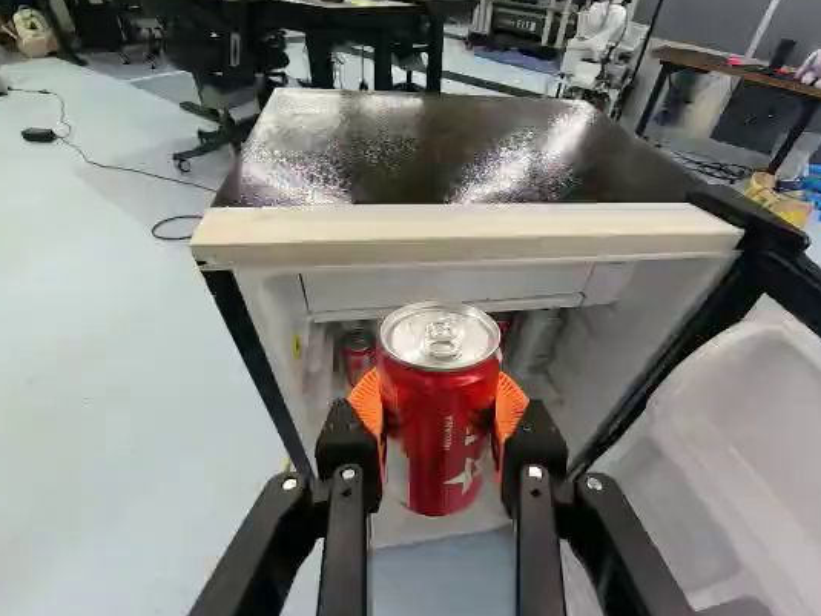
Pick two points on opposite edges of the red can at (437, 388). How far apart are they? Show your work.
True size ~ 11.8 cm
Edge pixels: (432, 515), (441, 303)
Apparent size = sqrt((441 - 432)**2 + (515 - 303)**2) = 212 px
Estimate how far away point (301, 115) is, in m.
0.42
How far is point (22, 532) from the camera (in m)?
0.76
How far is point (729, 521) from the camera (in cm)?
30.5
